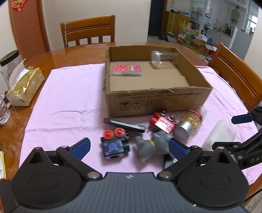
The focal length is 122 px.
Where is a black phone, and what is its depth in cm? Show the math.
Location: (124, 124)
Endpoints: (103, 119), (145, 130)
Span in pixels = √((145 − 103)² + (130 − 119)²) = 43 px
Actual span ≈ 8.5 cm
Distance from the camera = focal length × actual span / span in pixels = 122 × 8.5 / 43 = 24.1 cm
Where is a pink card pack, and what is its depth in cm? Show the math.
Location: (126, 70)
Endpoints: (112, 69), (141, 70)
Span in pixels = √((141 − 112)² + (70 − 69)²) = 29 px
Actual span ≈ 8.6 cm
Distance from the camera = focal length × actual span / span in pixels = 122 × 8.6 / 29 = 36.2 cm
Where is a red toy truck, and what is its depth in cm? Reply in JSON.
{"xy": [163, 121], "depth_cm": 23.7}
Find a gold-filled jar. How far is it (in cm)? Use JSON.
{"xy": [190, 123], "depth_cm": 22.0}
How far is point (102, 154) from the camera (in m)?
0.21
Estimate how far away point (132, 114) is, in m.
0.27
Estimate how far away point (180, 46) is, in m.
0.62
